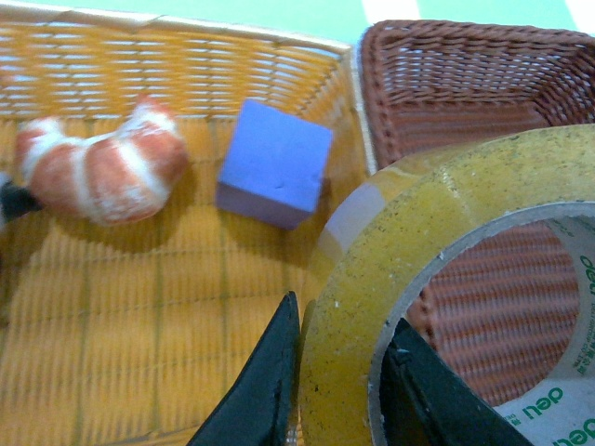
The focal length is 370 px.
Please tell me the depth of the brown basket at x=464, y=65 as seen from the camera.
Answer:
31.9 centimeters
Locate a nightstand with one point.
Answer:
I don't see any nightstand in this image.
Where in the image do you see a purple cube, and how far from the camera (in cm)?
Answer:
x=274, y=162, 22.6 centimeters
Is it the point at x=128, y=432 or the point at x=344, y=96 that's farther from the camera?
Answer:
the point at x=344, y=96
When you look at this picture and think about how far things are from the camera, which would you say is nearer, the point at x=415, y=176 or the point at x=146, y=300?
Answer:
the point at x=415, y=176
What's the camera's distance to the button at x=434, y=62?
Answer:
I don't see a button.
